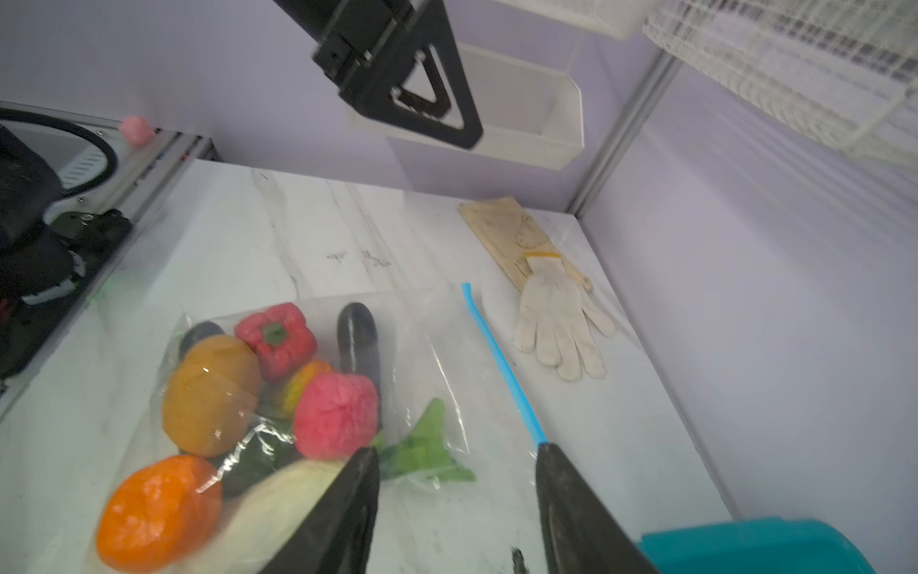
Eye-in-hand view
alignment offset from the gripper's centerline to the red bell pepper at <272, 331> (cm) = left 16, down 8
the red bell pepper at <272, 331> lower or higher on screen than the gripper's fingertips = higher
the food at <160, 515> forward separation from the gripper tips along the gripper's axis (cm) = 5
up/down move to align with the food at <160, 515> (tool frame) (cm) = down 12
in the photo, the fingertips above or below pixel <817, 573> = above
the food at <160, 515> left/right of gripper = left
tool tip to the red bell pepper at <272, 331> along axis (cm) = 18
